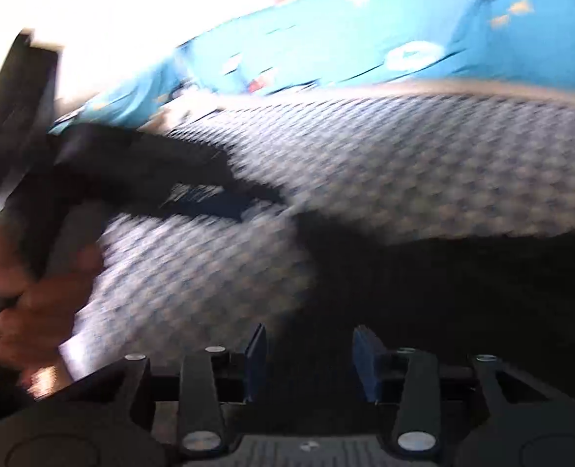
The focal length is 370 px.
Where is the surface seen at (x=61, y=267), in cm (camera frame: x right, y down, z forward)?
(-11.1, 1.5, 15.5)

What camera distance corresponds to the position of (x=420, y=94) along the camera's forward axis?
0.44 meters

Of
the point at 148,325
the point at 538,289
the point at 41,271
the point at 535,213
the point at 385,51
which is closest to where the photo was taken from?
the point at 41,271

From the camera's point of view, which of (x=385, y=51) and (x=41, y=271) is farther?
(x=385, y=51)

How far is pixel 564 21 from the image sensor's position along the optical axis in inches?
11.04

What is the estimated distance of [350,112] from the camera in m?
0.48

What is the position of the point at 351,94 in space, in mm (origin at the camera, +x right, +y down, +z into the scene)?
(94, -213, 525)

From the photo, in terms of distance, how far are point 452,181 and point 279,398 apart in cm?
22.9

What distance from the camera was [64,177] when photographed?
0.16 m

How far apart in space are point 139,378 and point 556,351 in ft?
0.68

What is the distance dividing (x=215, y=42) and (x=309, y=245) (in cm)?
64.8

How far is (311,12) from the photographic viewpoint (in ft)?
1.79

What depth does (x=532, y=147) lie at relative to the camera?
0.28 m

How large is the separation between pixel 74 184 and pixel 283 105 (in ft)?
1.62

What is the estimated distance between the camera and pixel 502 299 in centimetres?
20.0

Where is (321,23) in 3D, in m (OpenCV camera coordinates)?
(0.052, -0.353, 0.544)

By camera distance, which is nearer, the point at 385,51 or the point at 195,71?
the point at 385,51

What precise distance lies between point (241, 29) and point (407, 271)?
0.65 m

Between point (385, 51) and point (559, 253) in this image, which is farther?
point (385, 51)

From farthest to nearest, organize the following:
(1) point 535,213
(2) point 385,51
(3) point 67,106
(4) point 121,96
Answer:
(3) point 67,106 > (4) point 121,96 > (2) point 385,51 > (1) point 535,213

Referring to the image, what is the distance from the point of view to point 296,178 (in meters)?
0.41

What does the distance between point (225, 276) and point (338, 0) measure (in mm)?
464

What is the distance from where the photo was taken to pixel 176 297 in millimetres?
337
